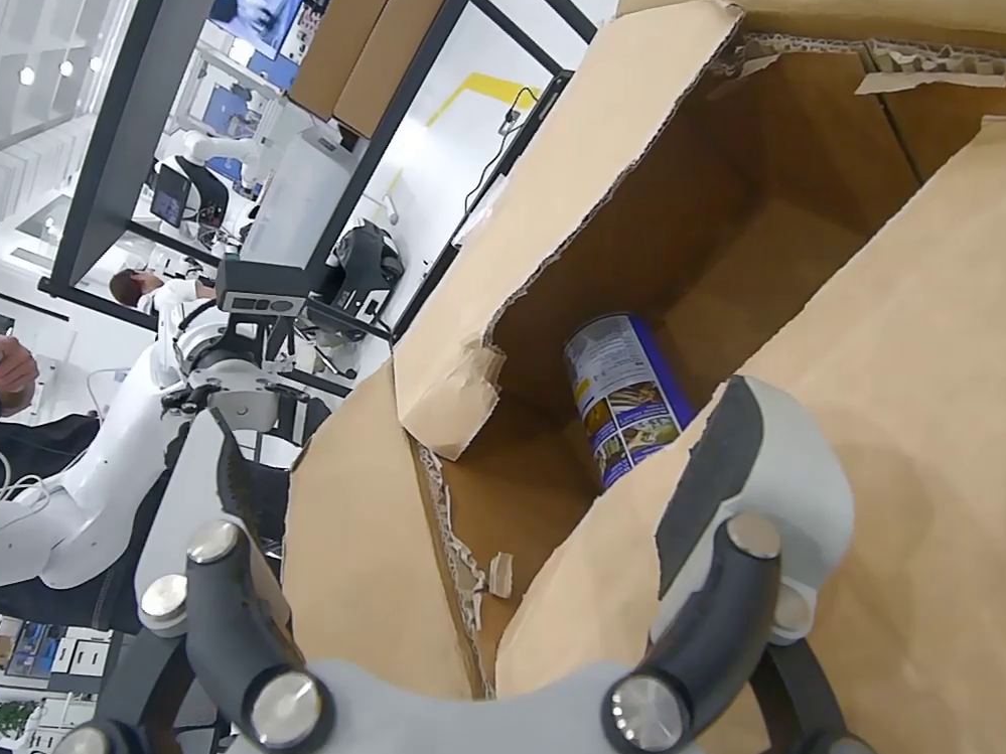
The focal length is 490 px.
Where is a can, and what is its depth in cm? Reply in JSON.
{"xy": [633, 408], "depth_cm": 27.5}
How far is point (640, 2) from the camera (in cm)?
23.5
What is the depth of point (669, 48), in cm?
19.9
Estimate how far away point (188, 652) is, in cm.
6.5
